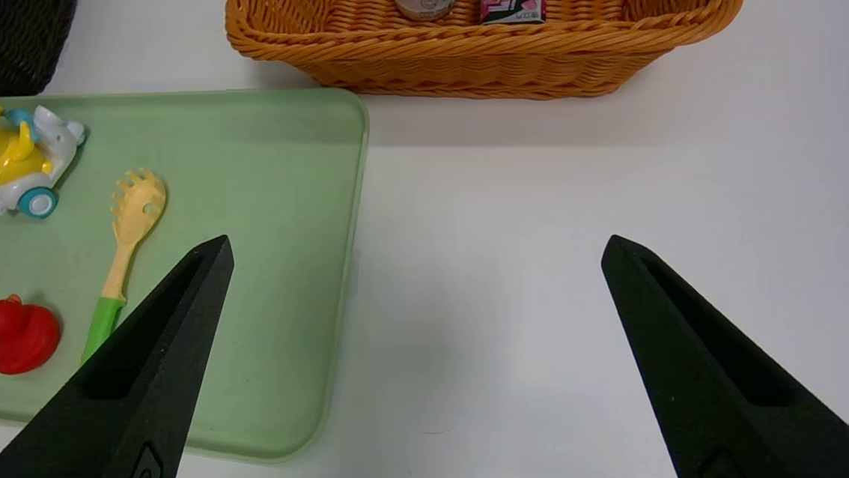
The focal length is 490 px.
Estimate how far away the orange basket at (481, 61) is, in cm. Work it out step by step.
Physical span ≈ 25.6 cm
Edges: (234, 50), (672, 50)
Span in pixels = 672 - 234 = 438 px
Depth = focal length · physical span / span in pixels = 490 · 25.6 / 438 = 28.6 cm
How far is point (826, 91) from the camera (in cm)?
32.9
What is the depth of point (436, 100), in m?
0.377
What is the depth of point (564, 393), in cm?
28.3
